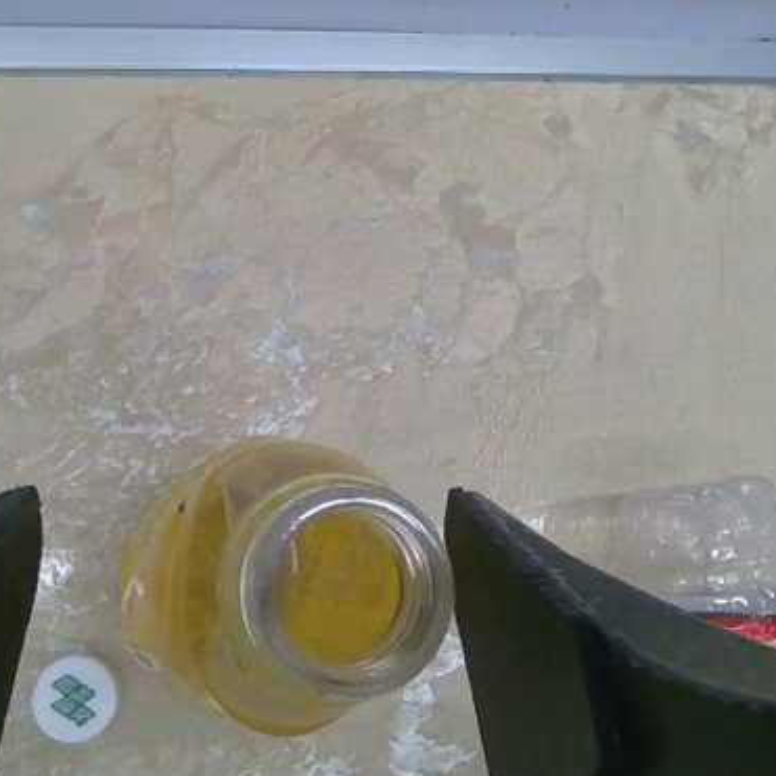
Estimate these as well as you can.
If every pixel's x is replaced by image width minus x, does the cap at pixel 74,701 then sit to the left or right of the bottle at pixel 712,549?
right
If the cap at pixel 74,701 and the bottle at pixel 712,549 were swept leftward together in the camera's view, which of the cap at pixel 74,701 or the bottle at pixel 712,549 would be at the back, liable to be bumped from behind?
the bottle
